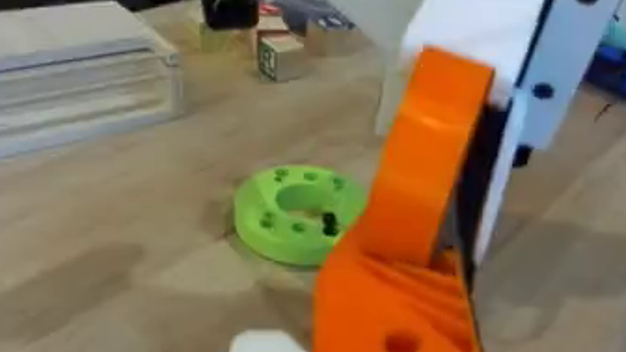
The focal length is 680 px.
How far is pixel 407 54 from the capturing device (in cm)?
18.2

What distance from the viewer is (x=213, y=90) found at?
60.3 cm

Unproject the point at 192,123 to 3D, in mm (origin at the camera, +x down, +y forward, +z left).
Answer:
(-39, 553, 91)

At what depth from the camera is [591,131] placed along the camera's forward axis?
23.94 inches

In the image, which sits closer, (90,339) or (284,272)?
(90,339)

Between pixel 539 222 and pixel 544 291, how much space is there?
3.01 inches

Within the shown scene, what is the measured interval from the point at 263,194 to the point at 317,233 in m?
0.049

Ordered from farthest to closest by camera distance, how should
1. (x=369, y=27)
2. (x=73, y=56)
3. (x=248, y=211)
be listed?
(x=73, y=56)
(x=248, y=211)
(x=369, y=27)

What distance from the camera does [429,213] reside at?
0.530ft

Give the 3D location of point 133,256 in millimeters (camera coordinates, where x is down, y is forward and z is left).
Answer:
(48, 418, 104)

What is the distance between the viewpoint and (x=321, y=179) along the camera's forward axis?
0.468m

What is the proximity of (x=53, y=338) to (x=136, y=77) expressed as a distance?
23.9cm

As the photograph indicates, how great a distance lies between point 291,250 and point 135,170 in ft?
0.460

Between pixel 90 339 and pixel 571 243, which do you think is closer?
pixel 90 339

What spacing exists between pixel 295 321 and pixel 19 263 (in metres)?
0.158

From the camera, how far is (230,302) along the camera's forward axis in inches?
15.40

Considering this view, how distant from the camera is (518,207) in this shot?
0.493 metres

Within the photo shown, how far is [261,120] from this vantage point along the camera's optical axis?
56.8 centimetres

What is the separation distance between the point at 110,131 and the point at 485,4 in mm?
389

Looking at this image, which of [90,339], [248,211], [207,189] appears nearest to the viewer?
[90,339]

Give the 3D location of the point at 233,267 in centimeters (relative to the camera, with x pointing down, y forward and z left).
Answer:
(5.5, 41.6, 4.7)

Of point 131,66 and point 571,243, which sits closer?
point 571,243

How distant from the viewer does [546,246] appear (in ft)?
1.496
